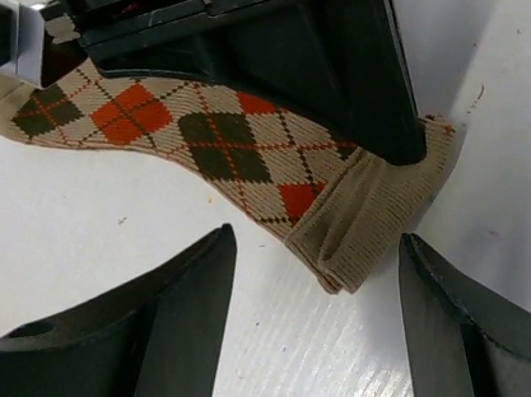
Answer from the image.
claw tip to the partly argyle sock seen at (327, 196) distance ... 6.3 cm.
